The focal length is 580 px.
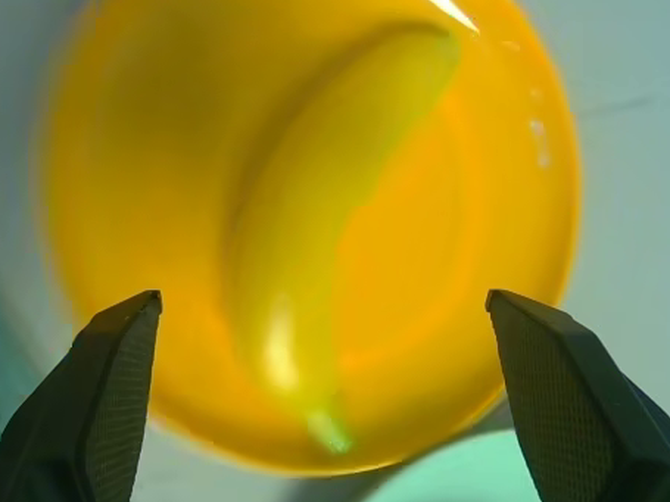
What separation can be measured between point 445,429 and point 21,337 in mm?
157

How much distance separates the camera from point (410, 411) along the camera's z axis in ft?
0.730

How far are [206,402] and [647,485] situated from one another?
150 mm

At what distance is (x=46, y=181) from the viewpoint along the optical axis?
0.181 metres

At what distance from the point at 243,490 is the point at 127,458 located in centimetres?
13.4

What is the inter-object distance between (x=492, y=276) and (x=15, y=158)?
0.581 feet

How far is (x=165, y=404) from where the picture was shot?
0.639 ft

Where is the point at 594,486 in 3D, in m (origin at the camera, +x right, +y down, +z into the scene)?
(0.037, 0.034, 0.087)

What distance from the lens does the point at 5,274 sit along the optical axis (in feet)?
0.603

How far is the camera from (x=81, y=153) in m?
0.184

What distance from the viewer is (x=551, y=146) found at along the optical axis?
0.760 feet

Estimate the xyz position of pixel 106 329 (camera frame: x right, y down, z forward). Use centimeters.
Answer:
(-4.1, 1.4, 10.0)

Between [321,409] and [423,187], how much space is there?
9.0 cm

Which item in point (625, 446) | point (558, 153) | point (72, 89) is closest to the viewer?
point (625, 446)

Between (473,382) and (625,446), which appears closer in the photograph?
(625,446)

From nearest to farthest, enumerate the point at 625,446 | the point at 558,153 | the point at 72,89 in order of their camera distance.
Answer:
the point at 625,446, the point at 72,89, the point at 558,153

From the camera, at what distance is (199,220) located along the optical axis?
19.9cm

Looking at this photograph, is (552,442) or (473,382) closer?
(552,442)

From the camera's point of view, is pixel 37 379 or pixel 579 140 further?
pixel 579 140

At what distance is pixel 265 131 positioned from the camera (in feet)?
0.676

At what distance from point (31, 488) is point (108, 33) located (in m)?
0.153

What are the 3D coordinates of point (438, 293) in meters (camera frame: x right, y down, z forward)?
(0.039, 0.017, 0.227)

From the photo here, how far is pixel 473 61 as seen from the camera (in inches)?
8.69
